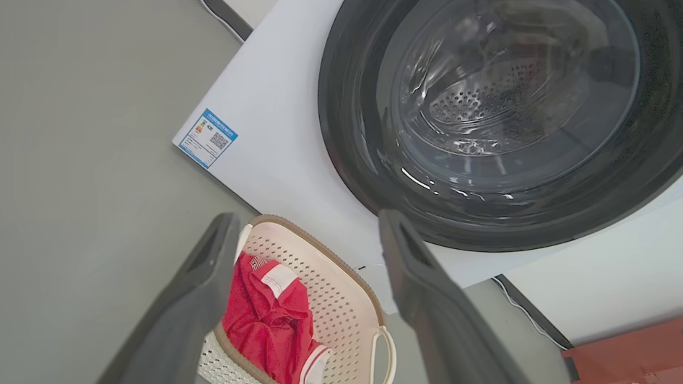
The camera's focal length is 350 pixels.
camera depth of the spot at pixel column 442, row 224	677 millimeters
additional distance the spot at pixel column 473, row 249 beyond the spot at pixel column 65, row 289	234 millimeters
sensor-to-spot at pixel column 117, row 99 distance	634 millimeters
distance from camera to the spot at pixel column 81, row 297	452 millimeters
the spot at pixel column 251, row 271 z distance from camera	592 millimeters
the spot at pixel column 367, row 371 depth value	614 millimeters
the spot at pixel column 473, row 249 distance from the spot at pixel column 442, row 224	72 millimeters
